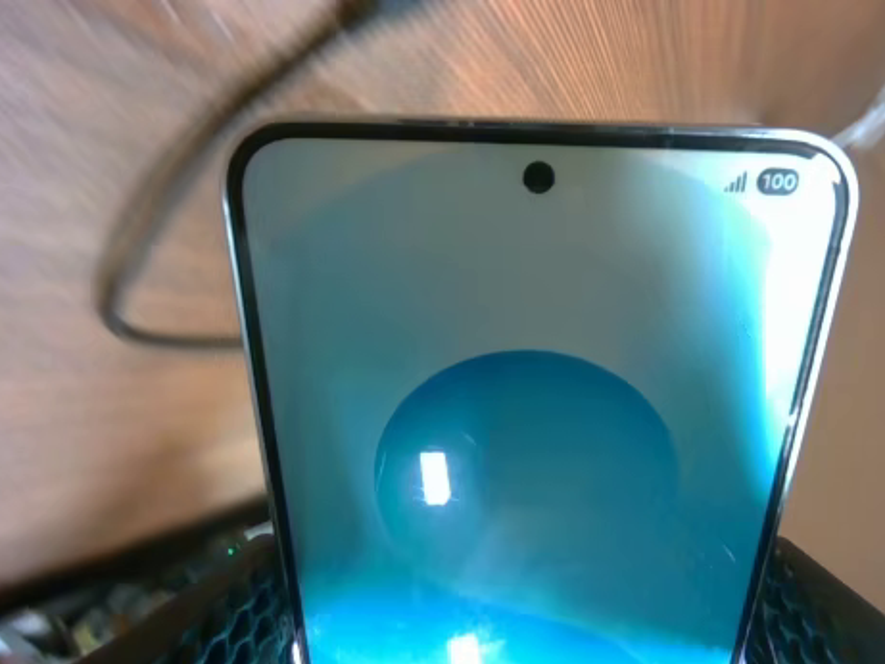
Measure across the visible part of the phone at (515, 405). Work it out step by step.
Physical size ≈ 6.8 cm
Opposite edges: (256, 405), (807, 405)
Size in pixels = 807 - 256 = 551 px
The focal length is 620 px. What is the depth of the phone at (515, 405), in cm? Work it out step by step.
Depth = focal length · physical size / size in pixels = 620 · 6.8 / 551 = 7.7 cm
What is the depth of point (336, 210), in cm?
6.8
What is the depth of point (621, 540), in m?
0.082
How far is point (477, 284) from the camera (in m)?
0.071
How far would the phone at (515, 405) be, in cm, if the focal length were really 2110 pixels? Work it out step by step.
Depth = focal length · physical size / size in pixels = 2110 · 6.8 / 551 = 26.0 cm
